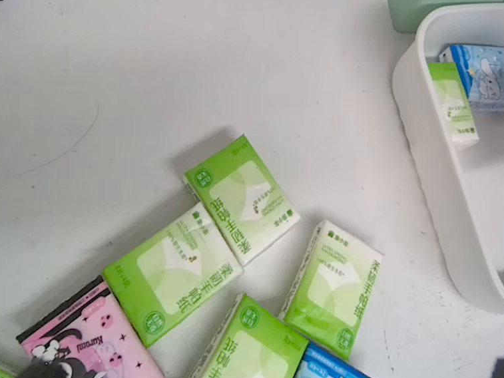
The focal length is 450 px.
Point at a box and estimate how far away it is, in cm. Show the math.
Position in the image: (331, 290)
Endpoints: (298, 275), (368, 303)
Size in pixels = √((368 - 298)² + (303 - 275)²) = 75 px
Actual size ≈ 5.3 cm
Depth = focal length · actual size / size in pixels = 450 · 5.3 / 75 = 31.8 cm
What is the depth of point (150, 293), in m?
0.28
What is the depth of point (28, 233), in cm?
29.5
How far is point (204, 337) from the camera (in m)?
0.30
